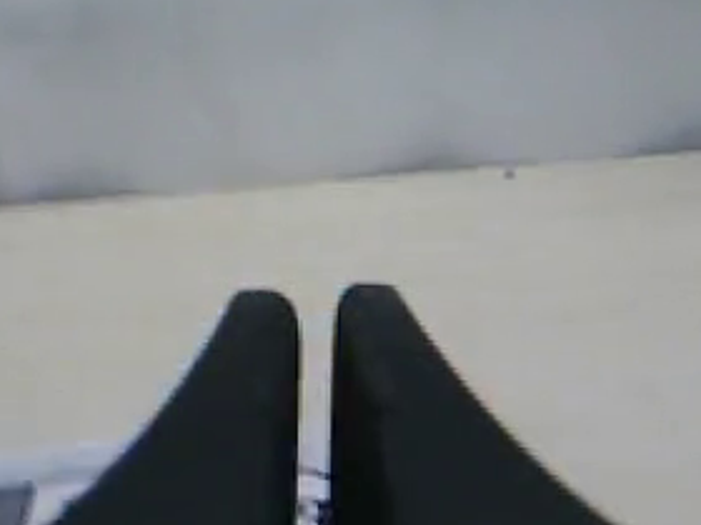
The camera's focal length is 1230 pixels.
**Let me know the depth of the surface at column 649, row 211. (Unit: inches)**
Roughly 27.6 in.

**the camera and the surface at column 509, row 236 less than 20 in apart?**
No.

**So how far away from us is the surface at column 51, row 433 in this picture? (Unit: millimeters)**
Roughly 545 mm.

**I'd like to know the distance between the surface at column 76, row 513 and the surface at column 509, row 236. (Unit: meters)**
Roughly 0.613 m.

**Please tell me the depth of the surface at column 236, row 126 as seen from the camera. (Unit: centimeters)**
Roughly 73.6 cm.

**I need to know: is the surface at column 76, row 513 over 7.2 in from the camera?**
No.

